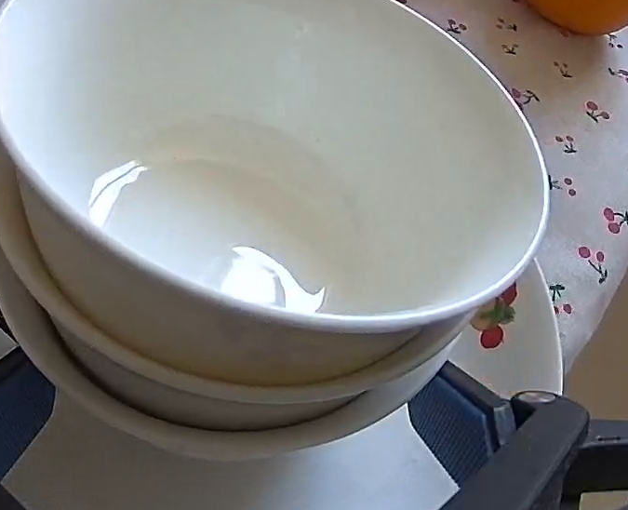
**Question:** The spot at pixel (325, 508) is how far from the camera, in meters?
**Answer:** 0.189 m

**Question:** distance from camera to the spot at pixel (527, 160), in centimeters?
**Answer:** 12.2 cm

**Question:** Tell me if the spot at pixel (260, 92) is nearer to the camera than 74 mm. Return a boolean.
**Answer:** False

